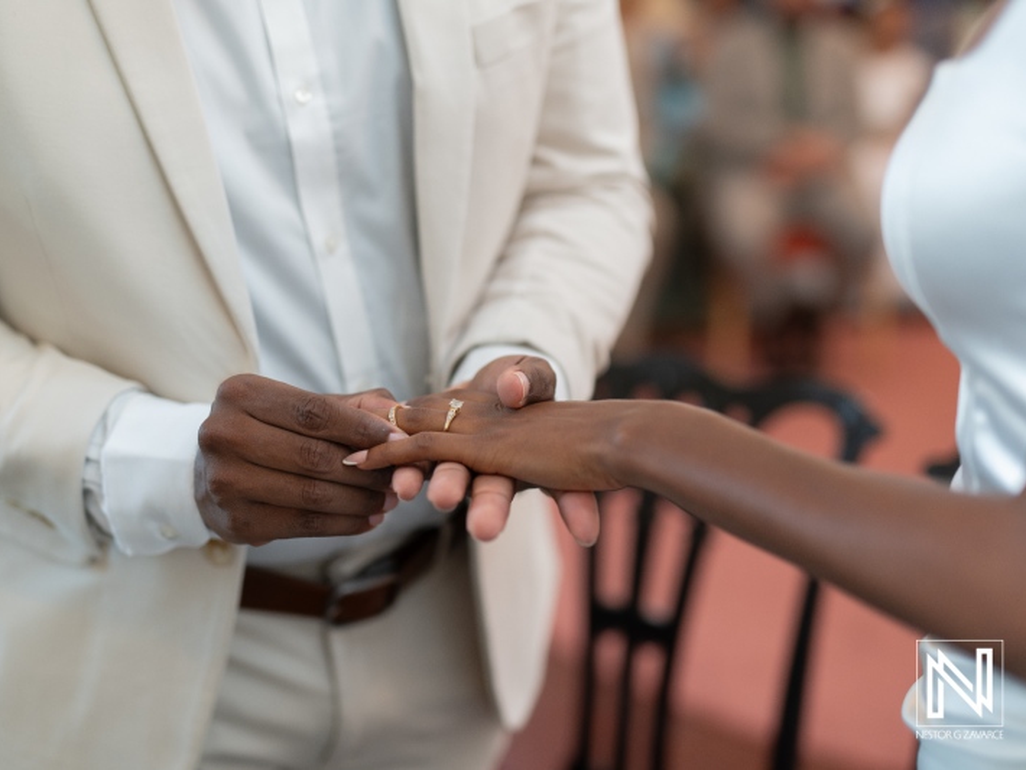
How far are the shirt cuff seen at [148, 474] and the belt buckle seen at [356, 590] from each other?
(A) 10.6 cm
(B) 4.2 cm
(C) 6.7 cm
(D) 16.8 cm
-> D
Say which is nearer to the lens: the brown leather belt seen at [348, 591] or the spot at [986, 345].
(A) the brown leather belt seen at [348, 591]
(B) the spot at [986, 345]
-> B
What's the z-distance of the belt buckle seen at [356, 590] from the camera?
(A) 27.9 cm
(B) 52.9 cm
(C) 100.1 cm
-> C
